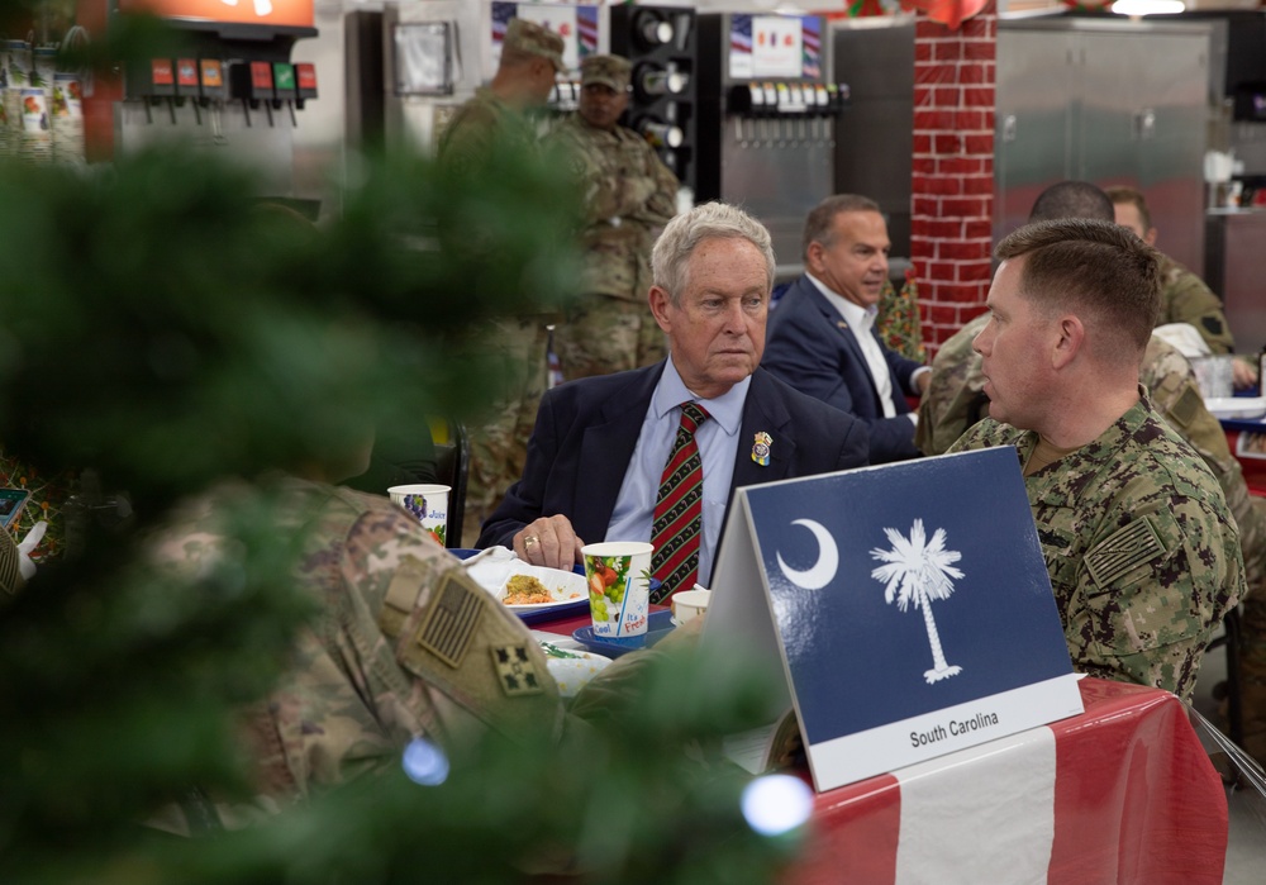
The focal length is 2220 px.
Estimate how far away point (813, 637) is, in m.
2.620
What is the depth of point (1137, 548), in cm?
321.5
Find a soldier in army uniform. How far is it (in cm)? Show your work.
Location: (375, 651)
Endpoints: (155, 564), (622, 693)
Apparent size = sqrt((622 - 155)**2 + (693 - 564)**2) = 484 px
Physical size ~ 46.9 cm
Depth = focal length * physical size / apparent size = 2220 * 46.9 / 484 = 215.1 cm
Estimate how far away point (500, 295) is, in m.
1.274
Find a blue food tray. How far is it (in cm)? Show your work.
Location: (628, 643)
Endpoints: (580, 643), (672, 627)
Apparent size = sqrt((672 - 580)**2 + (643 - 627)**2) = 93 px
Physical size ~ 13.8 cm
Depth = focal length * physical size / apparent size = 2220 * 13.8 / 93 = 329.4 cm
